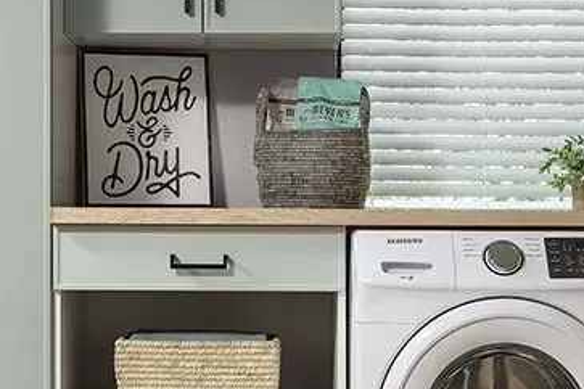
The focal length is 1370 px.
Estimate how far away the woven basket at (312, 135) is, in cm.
302.5
